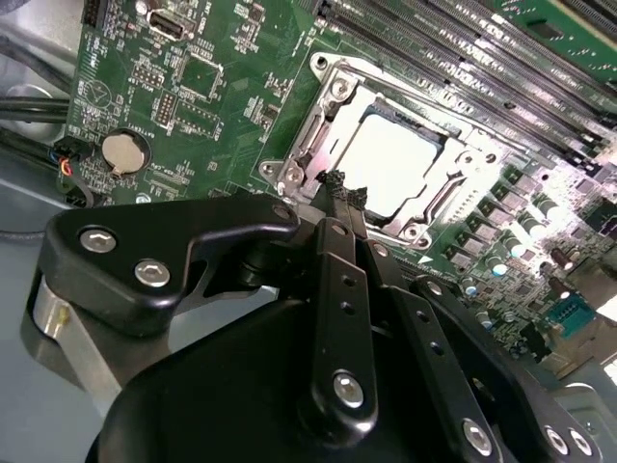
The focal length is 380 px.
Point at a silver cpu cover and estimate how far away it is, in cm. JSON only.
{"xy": [315, 123], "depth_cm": 17.3}
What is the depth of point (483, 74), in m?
0.164
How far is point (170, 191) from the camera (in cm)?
19.9
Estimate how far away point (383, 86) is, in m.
0.167
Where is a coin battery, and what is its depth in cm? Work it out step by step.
Location: (121, 149)
Endpoints: (105, 162), (145, 139)
Size in pixels = √((145 - 105)² + (162 - 139)²) = 46 px
Real size ≈ 2.3 cm
Depth = focal length · real size / size in pixels = 380 · 2.3 / 46 = 19.0 cm
